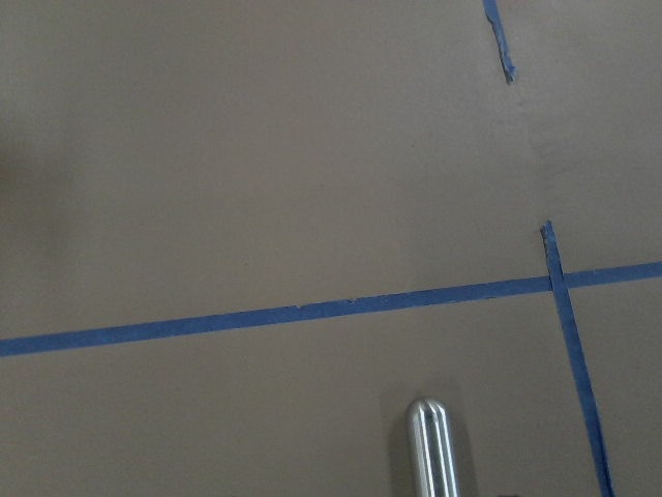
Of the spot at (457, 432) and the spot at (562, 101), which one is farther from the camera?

The spot at (562, 101).

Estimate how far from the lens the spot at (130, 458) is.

0.265 metres.

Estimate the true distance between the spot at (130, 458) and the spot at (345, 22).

0.314 metres.

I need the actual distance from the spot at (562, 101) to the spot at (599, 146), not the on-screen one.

0.041 metres.

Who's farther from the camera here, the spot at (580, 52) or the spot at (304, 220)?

The spot at (580, 52).

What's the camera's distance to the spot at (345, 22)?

0.345 metres.

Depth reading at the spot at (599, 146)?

0.335 metres.

